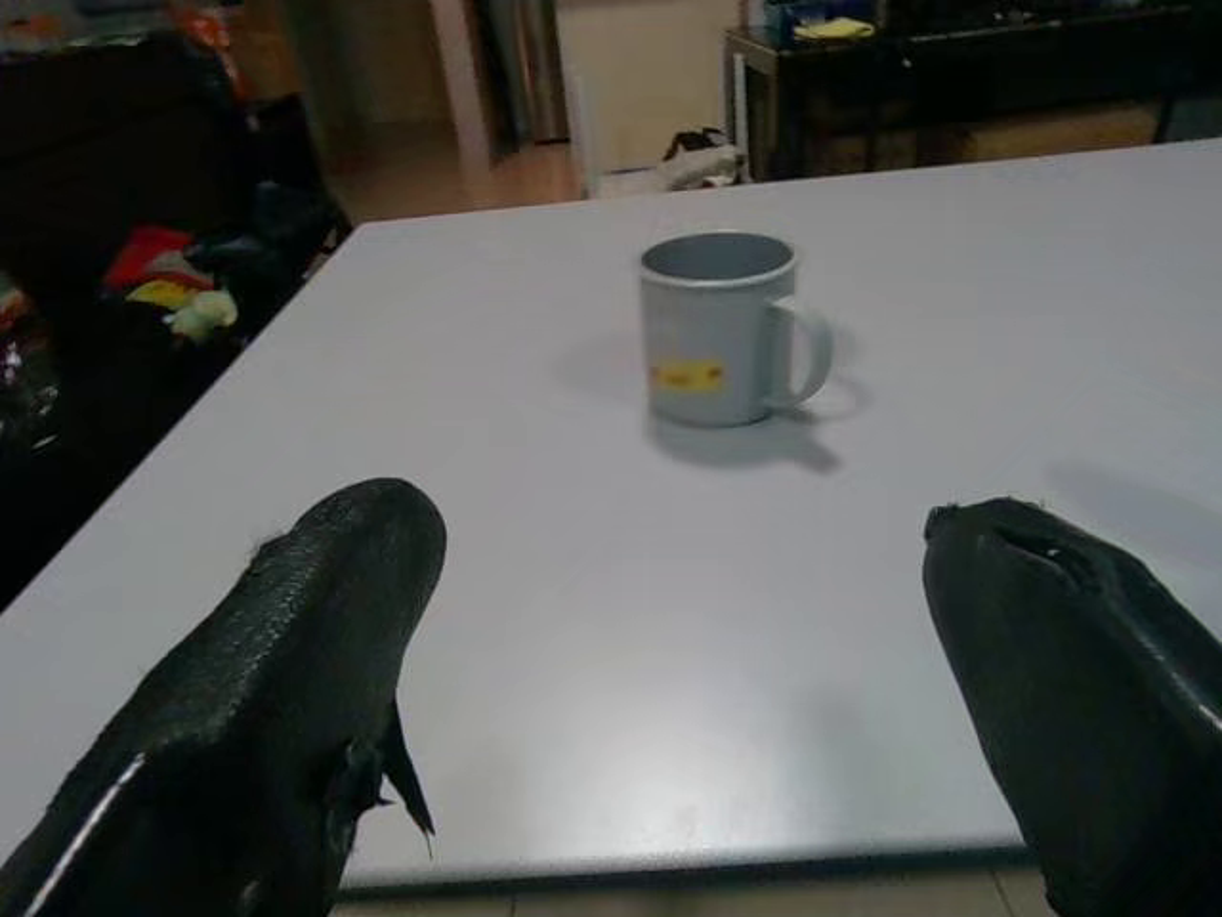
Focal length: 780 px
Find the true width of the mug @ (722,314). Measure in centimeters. Just about 9 cm.
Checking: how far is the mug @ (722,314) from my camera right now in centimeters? The mug @ (722,314) sits about 34 cm away.
